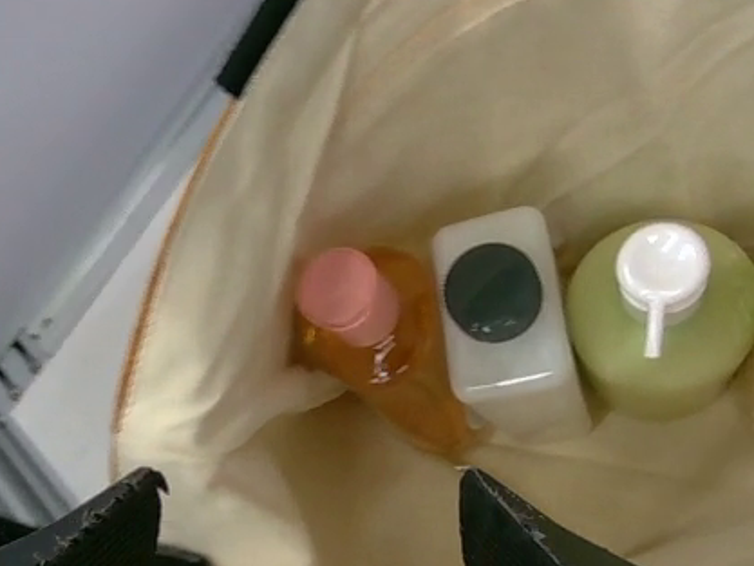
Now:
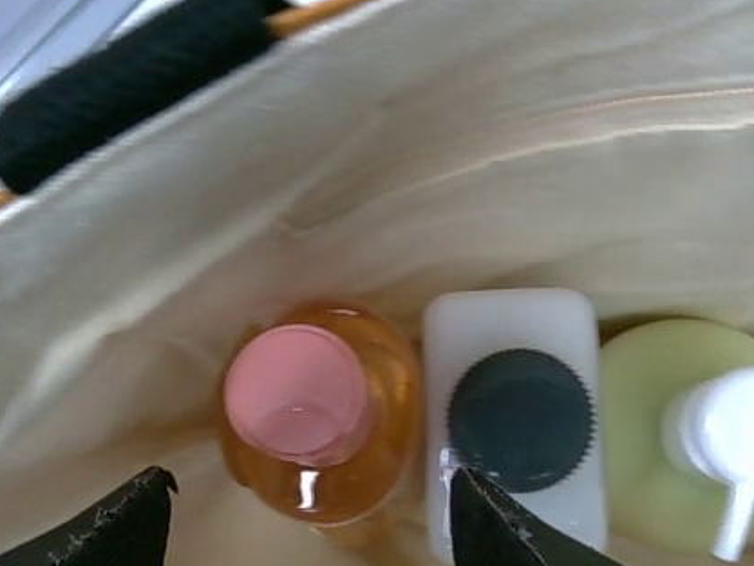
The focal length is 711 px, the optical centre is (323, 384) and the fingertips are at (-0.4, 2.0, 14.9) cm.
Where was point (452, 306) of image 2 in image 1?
[447, 232]
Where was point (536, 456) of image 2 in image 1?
[501, 312]
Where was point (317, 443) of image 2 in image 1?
[350, 314]
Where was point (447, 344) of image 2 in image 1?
[443, 257]
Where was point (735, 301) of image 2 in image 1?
[659, 171]
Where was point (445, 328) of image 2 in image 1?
[442, 247]
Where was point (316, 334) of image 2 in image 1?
[346, 252]
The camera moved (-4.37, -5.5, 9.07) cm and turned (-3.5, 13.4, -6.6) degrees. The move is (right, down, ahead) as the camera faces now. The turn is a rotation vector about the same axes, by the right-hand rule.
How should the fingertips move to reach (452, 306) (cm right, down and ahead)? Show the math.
Match in image 1: (447, 232)
Lens distortion: small
Corrected for the turn = (447, 232) rotated by (3.5, -13.4, 6.6) degrees = (299, 194)
Parallax in x = 299 - 452 = -153 px
Pixels from centre = 299 - 323 = -24 px
Depth = (focal length * move right - pixels from centre * move ahead) / parallax = (711 * (-4.37) - (-24) * 9.07) / (-153) = (-3107.07 - (-217.68)) / (-153) = -2889.39 / (-153) = 18.9 cm
Right of the camera = (x - centre x) * depth / focal length = (452 - 323) * 18.9 / 711 = 3.4 cm
Down from the camera = (y - centre y) * depth / focal length = (306 - 384) * 18.9 / 711 = -2.1 cm
From the fingertips = (right, down, depth) - fingertips = (3.4, -2.1, 18.9) - (-0.4, 2.0, 14.9) = (3.8, -4.1, 4.0) cm
Between the fingers? no
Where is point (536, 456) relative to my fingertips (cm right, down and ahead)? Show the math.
Match in image 1: (501, 312)
Lens distortion: small
Corrected for the turn = (501, 312) rotated by (3.5, -13.4, 6.6) degrees = (341, 282)
Parallax in x = 341 - 536 = -195 px
Pixels from centre = 341 - 323 = 18 px
Depth = (focal length * move right - pixels from centre * move ahead) / parallax = (711 * (-4.37) - 18 * 9.07) / (-195) = (-3107.07 - 163.26) / (-195) = -3270.33 / (-195) = 16.8 cm
Right of the camera = (x - centre x) * depth / focal length = (536 - 323) * 16.8 / 711 = 5.0 cm
Down from the camera = (y - centre y) * depth / focal length = (456 - 384) * 16.8 / 711 = 1.7 cm
From the fingertips = (right, down, depth) - fingertips = (5.0, 1.7, 16.8) - (-0.4, 2.0, 14.9) = (5.4, -0.3, 1.9) cm
Between the fingers? no
